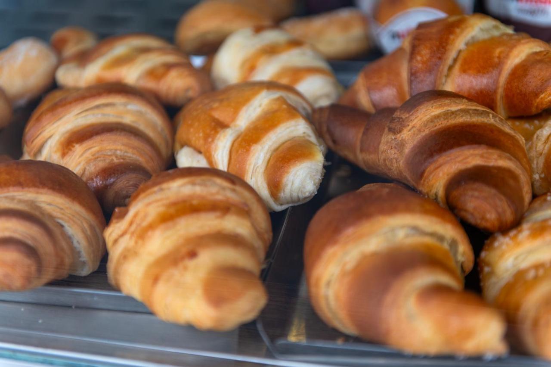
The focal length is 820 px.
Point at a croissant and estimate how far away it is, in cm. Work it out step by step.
Location: (440, 153)
Edges: (316, 110), (530, 186)
Apparent size = √((530 − 316)² + (186 − 110)²) = 227 px
Real size ≈ 12.8 cm
Depth = focal length × real size / apparent size = 820 × 12.8 / 227 = 46.2 cm
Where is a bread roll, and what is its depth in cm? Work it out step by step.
Location: (332, 33)
Edges: (280, 25), (369, 37)
Apparent size = √((369 − 280)² + (37 − 25)²) = 90 px
Real size ≈ 8.2 cm
Depth = focal length × real size / apparent size = 820 × 8.2 / 90 = 74.7 cm
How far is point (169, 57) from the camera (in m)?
0.635
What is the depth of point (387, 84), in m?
0.553
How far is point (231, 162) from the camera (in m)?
0.521
